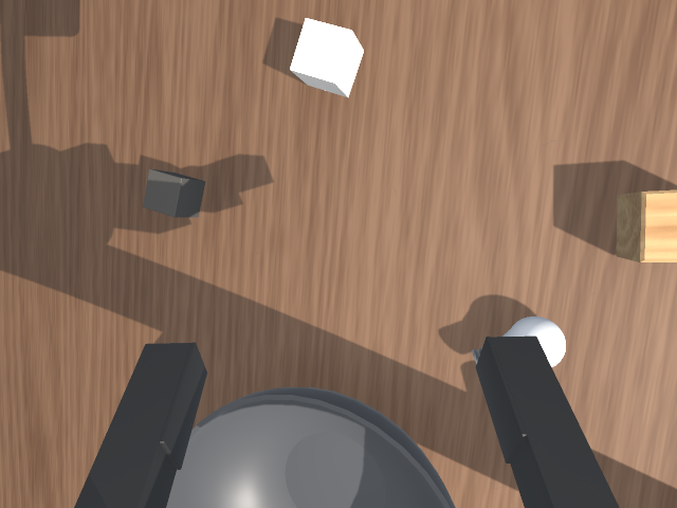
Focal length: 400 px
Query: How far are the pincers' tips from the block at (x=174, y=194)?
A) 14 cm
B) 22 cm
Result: B
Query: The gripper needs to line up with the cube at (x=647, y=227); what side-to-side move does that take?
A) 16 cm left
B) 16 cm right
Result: B
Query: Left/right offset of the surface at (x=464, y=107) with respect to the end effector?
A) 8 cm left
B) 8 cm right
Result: B
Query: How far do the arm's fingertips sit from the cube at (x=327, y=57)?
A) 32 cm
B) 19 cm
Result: B
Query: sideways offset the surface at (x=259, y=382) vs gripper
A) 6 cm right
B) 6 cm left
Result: B
